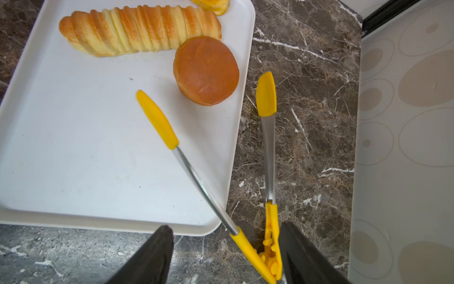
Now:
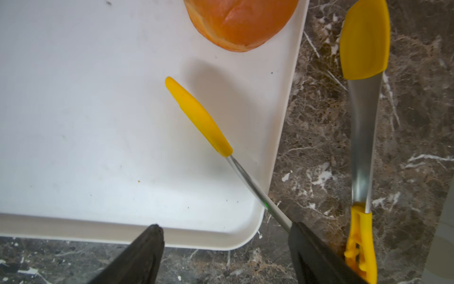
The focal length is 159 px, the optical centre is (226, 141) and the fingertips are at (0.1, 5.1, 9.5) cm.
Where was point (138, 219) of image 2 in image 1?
[136, 215]
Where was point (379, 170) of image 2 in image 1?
[304, 178]
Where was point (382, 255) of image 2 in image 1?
[317, 243]
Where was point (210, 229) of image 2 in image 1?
[189, 223]
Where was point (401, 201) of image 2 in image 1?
[323, 201]
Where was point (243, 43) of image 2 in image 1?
[209, 102]
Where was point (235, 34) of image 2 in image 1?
[204, 98]
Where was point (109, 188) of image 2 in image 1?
[118, 191]
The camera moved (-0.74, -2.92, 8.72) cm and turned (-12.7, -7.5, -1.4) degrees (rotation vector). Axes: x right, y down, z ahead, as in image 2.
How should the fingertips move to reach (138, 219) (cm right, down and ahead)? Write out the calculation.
Match in image 1: (136, 215)
Lens distortion: small
Without the rotation = (136, 215) rotated by (12.7, 7.5, 1.4) degrees = (166, 171)
Parallax in y = 171 − 219 = -48 px
Pixels from centre = 171 − 141 = 30 px
Depth = (focal length × move down − pixels from centre × move ahead) ÷ parallax = (159 × (-2.92) − 30 × 8.72) ÷ (-48) = (-464.28 − 261.6) ÷ (-48) = -725.88 ÷ (-48) = 15.1 cm
Right of the camera ≈ -8.4 cm
Down from the camera ≈ 7.0 cm
From the fingertips = (right, down, depth) − fingertips = (-8.4, 7.0, 15.1) − (0.1, 5.1, 9.5) = (-8.5, 1.9, 5.6) cm
If I closed now, would that point be between the fingertips? no
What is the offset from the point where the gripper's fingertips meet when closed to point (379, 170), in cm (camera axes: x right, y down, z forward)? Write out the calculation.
Match in image 1: (304, 178)
Lens distortion: small
Without the rotation = (304, 178) rotated by (12.7, 7.5, 1.4) degrees = (328, 146)
Parallax in x = 328 − 379 = -51 px
Pixels from centre = 328 − 226 = 102 px
Depth = (focal length × move right − pixels from centre × move ahead) ÷ parallax = (159 × (-0.74) − 102 × 8.72) ÷ (-51) = (-117.66 − 889.44) ÷ (-51) = -1007.1 ÷ (-51) = 19.7 cm
Right of the camera ≈ 19.0 cm
Down from the camera ≈ 3.4 cm
From the fingertips = (right, down, depth) − fingertips = (19.0, 3.4, 19.7) − (0.1, 5.1, 9.5) = (18.9, -1.7, 10.2) cm
If I closed now, would that point be between the fingertips? no
